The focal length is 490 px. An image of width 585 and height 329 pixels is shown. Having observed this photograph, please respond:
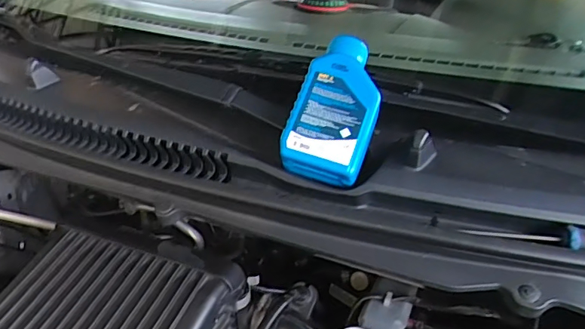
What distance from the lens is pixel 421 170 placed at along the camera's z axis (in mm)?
438

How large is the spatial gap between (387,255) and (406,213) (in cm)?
4.2

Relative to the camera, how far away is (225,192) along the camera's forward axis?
1.480 feet

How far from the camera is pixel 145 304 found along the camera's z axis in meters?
0.487

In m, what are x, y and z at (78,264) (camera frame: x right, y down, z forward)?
(-0.232, 0.109, 0.532)

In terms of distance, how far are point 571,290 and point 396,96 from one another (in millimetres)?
245

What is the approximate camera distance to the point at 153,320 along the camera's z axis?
1.555 ft

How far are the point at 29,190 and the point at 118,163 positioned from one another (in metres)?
0.537

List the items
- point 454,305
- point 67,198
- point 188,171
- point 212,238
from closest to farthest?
point 188,171 → point 454,305 → point 212,238 → point 67,198

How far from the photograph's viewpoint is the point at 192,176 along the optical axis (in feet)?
1.633

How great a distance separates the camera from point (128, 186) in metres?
0.516

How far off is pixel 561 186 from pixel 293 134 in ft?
0.781

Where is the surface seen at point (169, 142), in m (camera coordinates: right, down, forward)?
(-0.125, -0.022, 0.496)

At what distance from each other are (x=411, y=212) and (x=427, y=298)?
0.719 ft

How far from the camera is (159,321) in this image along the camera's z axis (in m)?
0.473

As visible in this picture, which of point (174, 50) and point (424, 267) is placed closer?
point (424, 267)

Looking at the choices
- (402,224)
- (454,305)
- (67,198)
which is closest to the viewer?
(402,224)

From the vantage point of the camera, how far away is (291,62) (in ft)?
1.788

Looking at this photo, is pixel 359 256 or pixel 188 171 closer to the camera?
pixel 359 256

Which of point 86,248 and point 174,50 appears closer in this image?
point 86,248

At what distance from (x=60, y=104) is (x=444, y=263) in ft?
1.528

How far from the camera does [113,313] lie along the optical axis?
1.585 feet

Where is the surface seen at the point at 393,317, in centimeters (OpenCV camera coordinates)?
(12.2, 18.3, 58.7)
